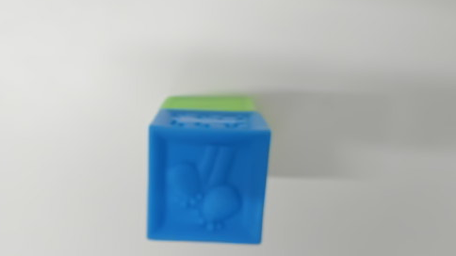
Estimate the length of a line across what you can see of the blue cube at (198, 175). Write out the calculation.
Real span ~ 5.2 cm
Opposite edges: (149, 174), (265, 177)
Apparent span = sqrt((265 - 149)**2 + (177 - 174)**2) = 116 px
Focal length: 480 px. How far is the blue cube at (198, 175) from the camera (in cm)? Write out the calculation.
Distance from the camera = focal length * real span / apparent span = 480 * 5.2 / 116 = 21.5 cm
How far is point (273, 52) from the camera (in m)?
0.302
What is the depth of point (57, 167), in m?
0.325
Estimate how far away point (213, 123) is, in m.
0.224
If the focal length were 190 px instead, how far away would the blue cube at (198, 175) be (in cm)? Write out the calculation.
Distance from the camera = focal length * real span / apparent span = 190 * 5.2 / 116 = 8.5 cm
